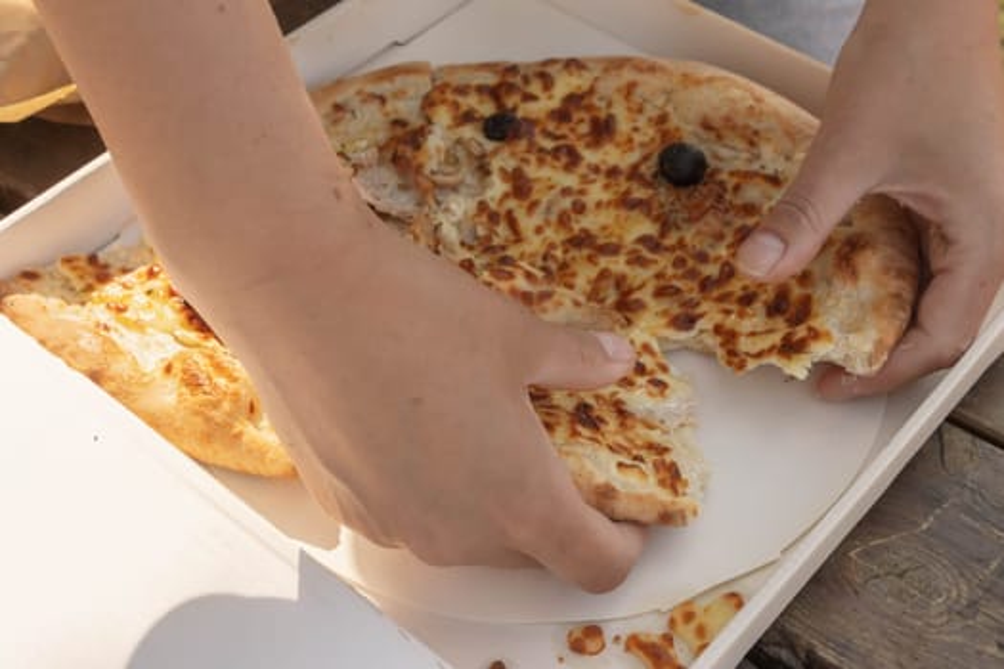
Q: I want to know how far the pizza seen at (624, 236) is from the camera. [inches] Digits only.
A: 30.4
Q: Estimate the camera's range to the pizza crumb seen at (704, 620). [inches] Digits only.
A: 25.6
